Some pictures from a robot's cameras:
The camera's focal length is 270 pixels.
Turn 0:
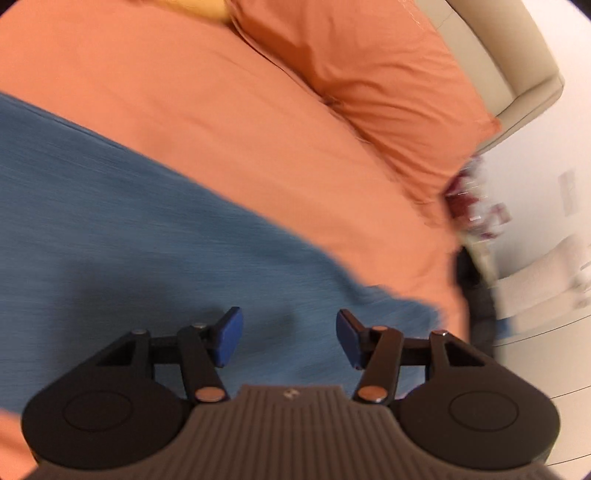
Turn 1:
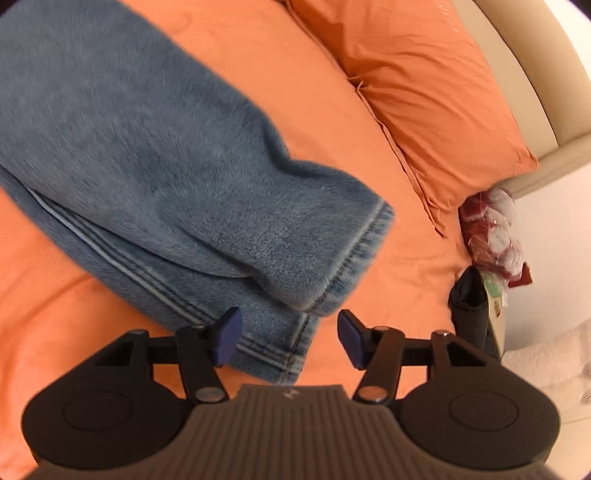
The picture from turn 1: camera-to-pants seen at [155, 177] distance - 6.7 inches
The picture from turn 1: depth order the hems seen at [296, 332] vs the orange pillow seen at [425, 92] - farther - the orange pillow
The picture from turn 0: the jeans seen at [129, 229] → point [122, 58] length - 9.2 inches
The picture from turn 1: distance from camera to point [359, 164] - 14.0 inches
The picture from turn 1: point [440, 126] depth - 16.1 inches
